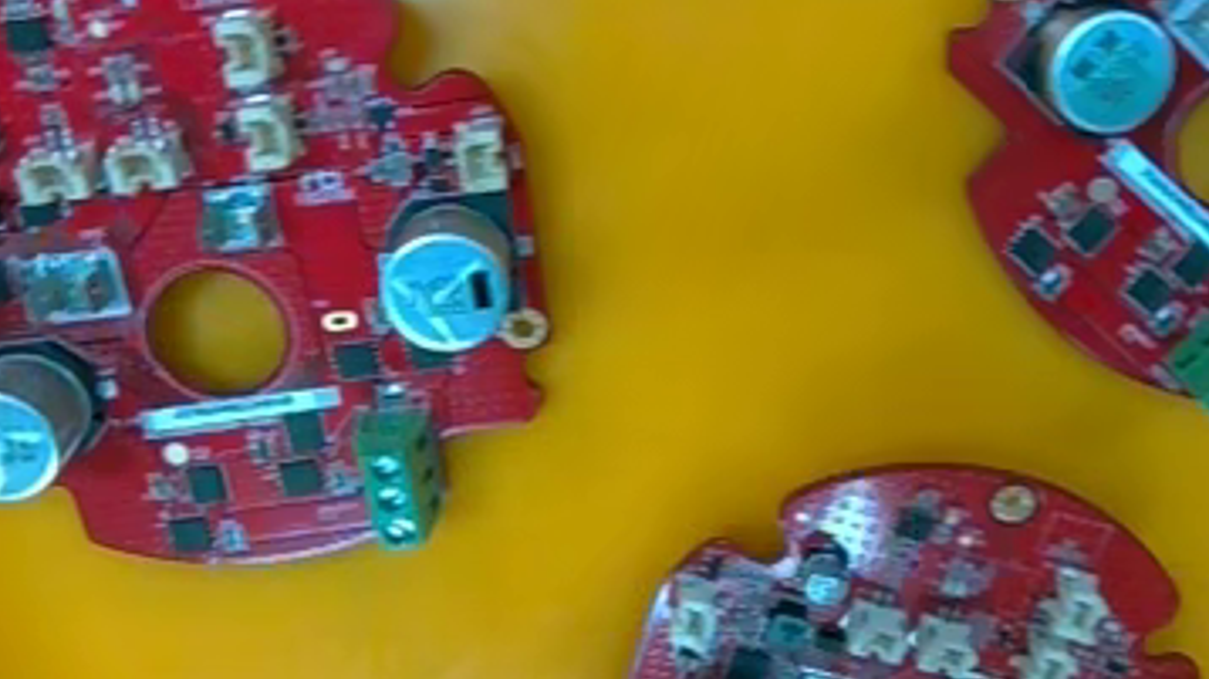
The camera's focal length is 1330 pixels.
the green terminal at pixel (400,457) end-to-end length - 1.9 cm.
measured depth of the green terminal at pixel (400,457) - 18.3 cm.
